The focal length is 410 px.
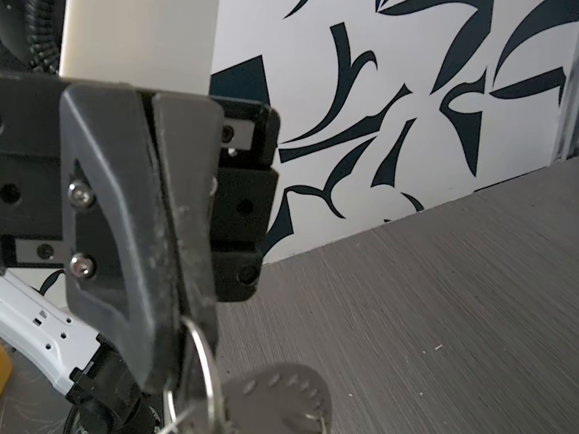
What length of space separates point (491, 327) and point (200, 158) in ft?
1.72

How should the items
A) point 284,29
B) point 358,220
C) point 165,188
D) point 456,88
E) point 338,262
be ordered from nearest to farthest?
point 165,188, point 284,29, point 338,262, point 456,88, point 358,220

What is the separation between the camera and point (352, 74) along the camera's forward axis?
2.229ft

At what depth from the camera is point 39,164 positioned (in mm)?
114

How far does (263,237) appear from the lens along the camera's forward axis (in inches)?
6.22

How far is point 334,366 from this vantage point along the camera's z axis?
0.52 meters

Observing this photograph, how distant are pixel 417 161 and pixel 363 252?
0.20m

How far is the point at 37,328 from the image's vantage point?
0.35 m

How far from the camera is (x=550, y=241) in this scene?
0.64m

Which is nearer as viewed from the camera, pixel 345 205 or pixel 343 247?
pixel 343 247

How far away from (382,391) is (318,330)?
116mm

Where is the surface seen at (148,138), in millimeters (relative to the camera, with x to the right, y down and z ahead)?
(-35, -18, 96)

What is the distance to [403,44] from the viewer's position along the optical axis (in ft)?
2.25

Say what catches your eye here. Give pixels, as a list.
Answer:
- small silver ring (210,373)

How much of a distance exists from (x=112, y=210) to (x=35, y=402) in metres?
0.61

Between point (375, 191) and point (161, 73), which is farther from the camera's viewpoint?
point (375, 191)

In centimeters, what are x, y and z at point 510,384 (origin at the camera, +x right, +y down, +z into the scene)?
(22.3, 16.9, 47.6)

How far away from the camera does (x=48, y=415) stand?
496 mm
